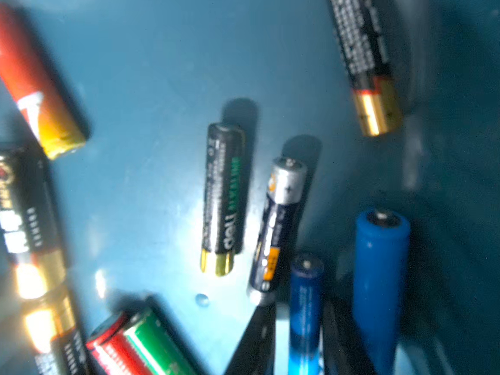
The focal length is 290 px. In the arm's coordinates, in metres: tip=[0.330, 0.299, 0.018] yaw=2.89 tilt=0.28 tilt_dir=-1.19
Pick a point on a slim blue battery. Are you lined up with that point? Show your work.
Slim blue battery: at (305, 330)
Where the gripper would land: (286, 320)
Error right in the picture ≈ 0.006 m
Error up in the picture ≈ 0.004 m
Picture right, in the arm's axes = (cos(yaw), sin(yaw)) = (cos(2.89), sin(2.89)) = (-0.969, 0.249)
Picture up, in the arm's axes = (-sin(yaw), cos(yaw)) = (-0.249, -0.969)
Move = error right × picture right + error up × picture up = 0.006 × (-0.969, 0.249) + 0.004 × (-0.249, -0.969) = (-0.007, -0.002) m
New position = tip + move = (0.330, 0.299) + (-0.007, -0.002) = (0.323, 0.297) m
Length of the move = √((-0.007)² + (-0.002)²) = 0.007 m
Lined up (within 0.02 m)? 0.007 < 0.02, so yes
